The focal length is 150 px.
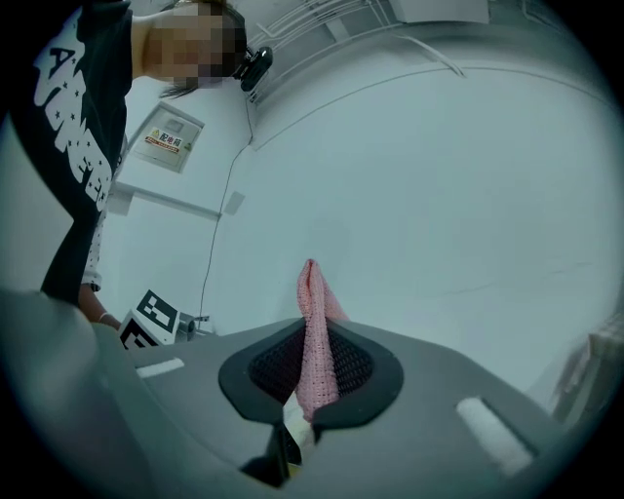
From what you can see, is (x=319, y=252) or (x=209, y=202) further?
(x=209, y=202)

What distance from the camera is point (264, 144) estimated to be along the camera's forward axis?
106.8 centimetres

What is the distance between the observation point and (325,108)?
752 mm

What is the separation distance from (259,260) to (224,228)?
50.7 cm

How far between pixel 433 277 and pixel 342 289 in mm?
309

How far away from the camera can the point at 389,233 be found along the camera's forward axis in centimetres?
46.7

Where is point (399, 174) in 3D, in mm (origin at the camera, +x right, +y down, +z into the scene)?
(321, -261, 471)

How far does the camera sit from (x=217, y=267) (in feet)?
3.362

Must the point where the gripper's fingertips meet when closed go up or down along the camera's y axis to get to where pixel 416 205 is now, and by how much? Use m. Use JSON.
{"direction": "up", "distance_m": 0.187}

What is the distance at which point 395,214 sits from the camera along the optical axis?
464 mm

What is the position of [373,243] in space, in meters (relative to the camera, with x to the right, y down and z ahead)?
(0.214, -0.007, 0.495)

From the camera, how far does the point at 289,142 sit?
88.2cm

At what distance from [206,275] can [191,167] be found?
0.814 metres

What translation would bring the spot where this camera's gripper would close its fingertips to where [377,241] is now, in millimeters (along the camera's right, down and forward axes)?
(233, -66, 381)

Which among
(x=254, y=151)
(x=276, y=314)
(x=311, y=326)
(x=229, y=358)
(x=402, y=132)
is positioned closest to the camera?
(x=229, y=358)

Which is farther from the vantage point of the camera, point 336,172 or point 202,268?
point 202,268

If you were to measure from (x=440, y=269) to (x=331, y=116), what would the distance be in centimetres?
94.9

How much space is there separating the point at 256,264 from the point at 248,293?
0.653 feet

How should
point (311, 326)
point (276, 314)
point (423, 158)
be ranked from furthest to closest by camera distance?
point (276, 314) → point (423, 158) → point (311, 326)

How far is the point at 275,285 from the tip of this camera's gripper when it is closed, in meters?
0.666

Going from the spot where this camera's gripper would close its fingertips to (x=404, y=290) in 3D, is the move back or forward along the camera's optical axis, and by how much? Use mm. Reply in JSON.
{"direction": "forward", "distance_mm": 303}

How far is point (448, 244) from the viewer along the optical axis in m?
0.351

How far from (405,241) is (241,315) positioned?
3.272 feet

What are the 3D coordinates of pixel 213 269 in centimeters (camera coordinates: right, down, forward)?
(-74.7, 18.3, 97.1)

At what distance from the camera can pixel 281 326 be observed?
0.089 metres

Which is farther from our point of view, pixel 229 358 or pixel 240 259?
pixel 240 259

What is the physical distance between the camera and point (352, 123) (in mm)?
624
